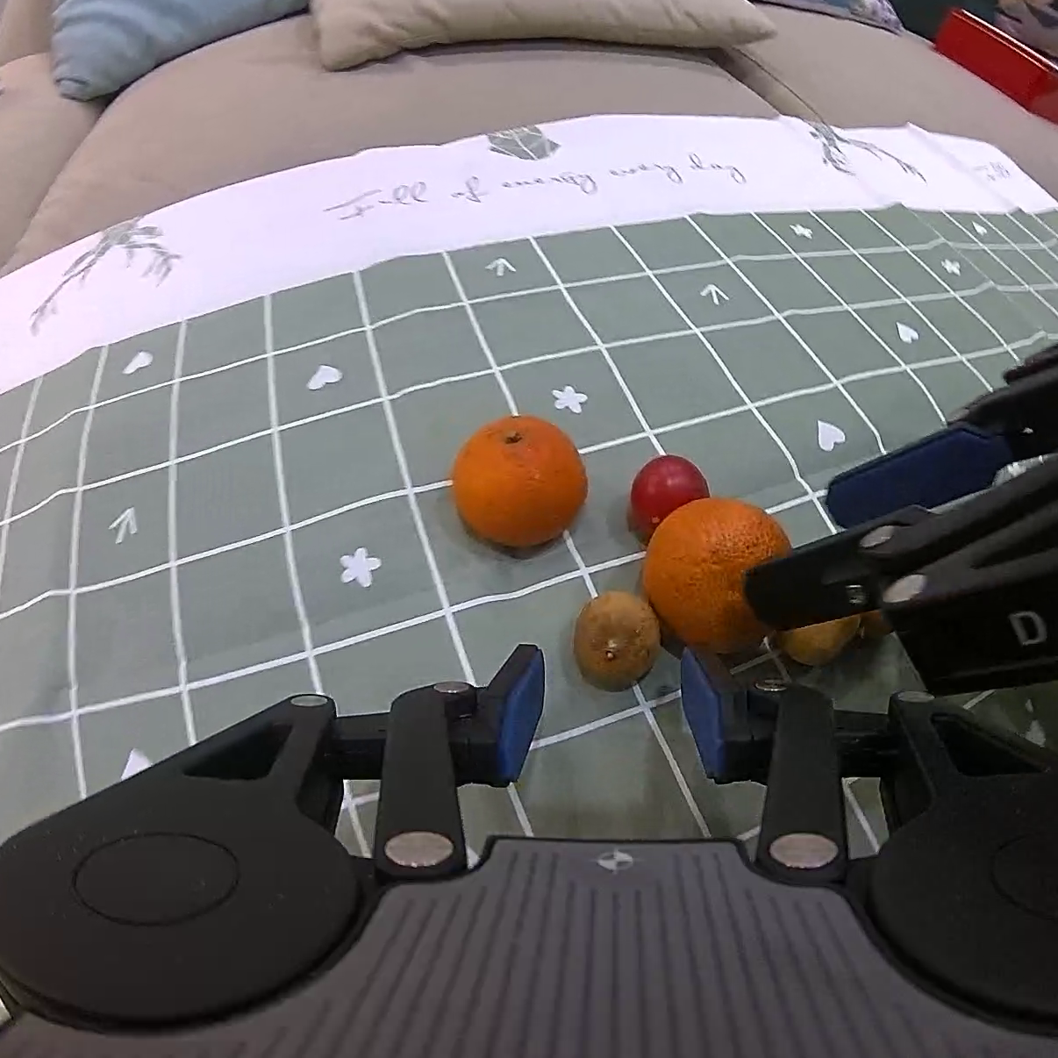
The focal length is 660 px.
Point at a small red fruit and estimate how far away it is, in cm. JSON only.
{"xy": [668, 489], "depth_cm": 21.2}
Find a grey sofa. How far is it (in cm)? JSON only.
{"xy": [436, 120], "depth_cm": 41.6}
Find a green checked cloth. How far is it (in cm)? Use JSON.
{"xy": [260, 462], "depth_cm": 22.8}
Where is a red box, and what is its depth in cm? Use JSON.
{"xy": [1006, 67], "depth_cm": 72.7}
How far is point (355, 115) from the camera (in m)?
0.413
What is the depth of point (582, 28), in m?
0.500
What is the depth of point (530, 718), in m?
0.127
